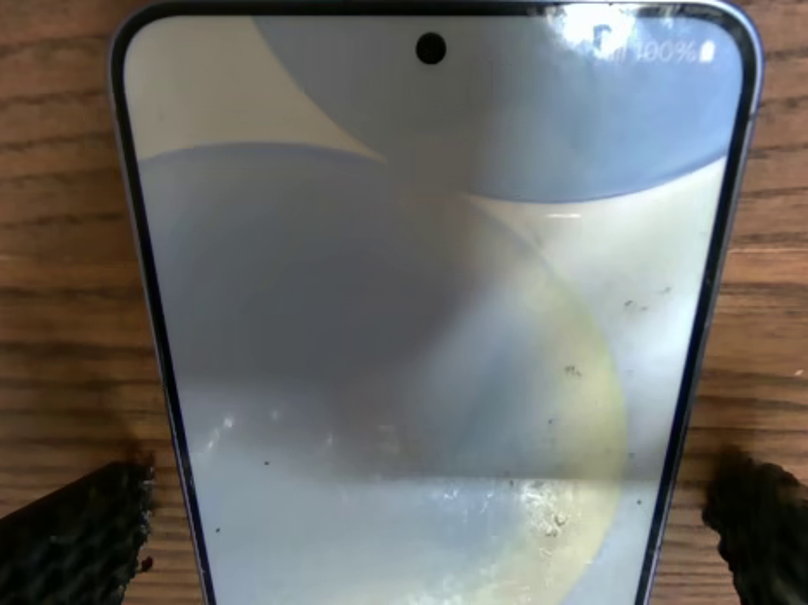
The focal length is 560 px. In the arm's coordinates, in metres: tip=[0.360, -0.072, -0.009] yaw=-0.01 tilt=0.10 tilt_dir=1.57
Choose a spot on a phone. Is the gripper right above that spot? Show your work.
Phone: pixel (436, 170)
Where the gripper would land: (411, 493)
Gap right in the image ≈ 0.002 m
Gap up in the image ≈ 0.054 m
Image right, in the arm's axes = (cos(yaw), sin(yaw)) = (cos(-0.01), sin(-0.01)) = (1.000, -0.010)
Image up, in the arm's axes = (-sin(yaw), cos(yaw)) = (0.010, 1.000)
Move = gap right × image right + gap up × image up = 0.002 × (1.000, -0.010) + 0.054 × (0.010, 1.000) = (0.003, 0.054) m
Target = tip + move = (0.360, -0.072) + (0.003, 0.054) = (0.363, -0.018) m
Length of the move = √(0.003² + 0.054²) = 0.054 m
Lined up (within 0.02 m)? 0.054 ≥ 0.02, so no
